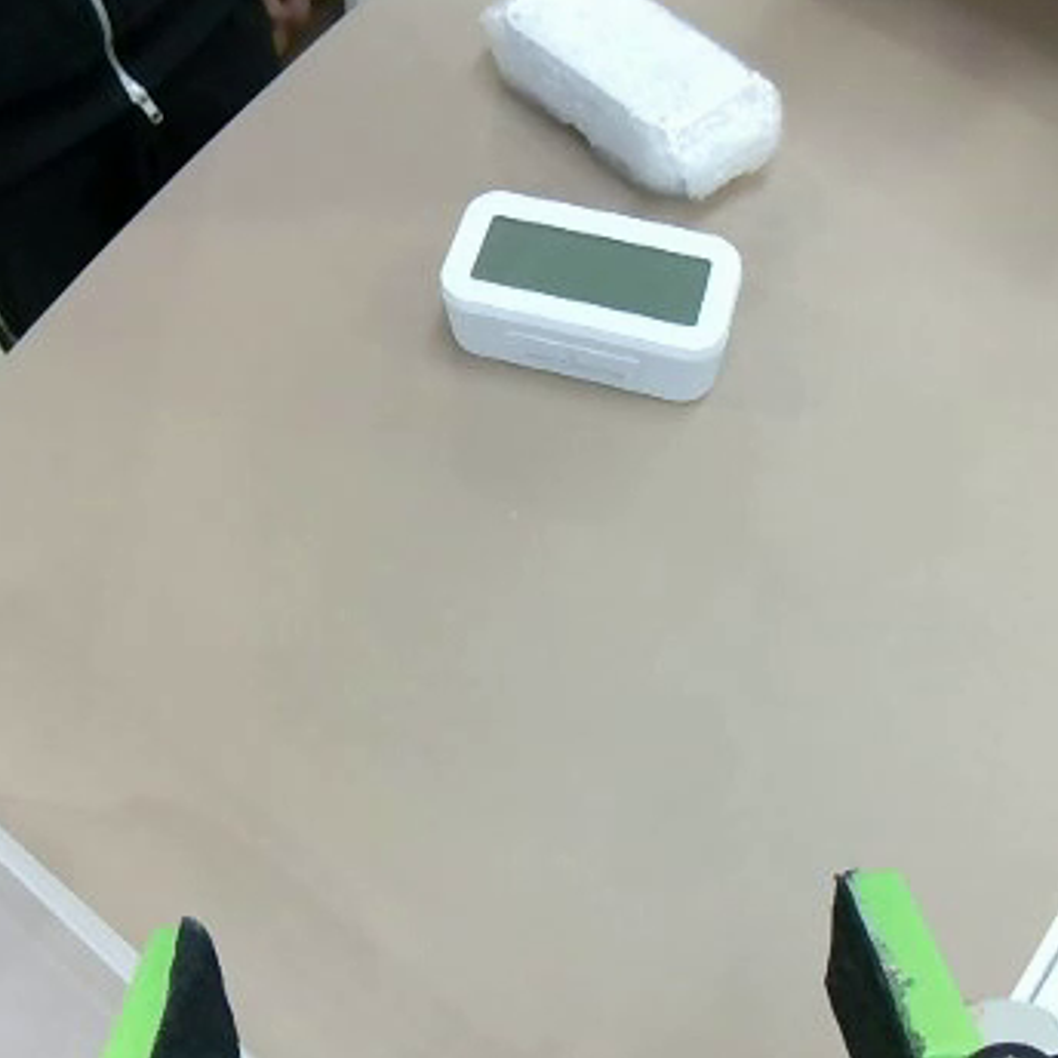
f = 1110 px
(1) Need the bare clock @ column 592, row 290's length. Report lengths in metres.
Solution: 0.135 metres
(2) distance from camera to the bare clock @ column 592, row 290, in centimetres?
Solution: 49.7 centimetres
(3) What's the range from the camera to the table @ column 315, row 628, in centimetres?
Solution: 50.5 centimetres
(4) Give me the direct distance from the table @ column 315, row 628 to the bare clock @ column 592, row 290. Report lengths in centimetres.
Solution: 20.1 centimetres
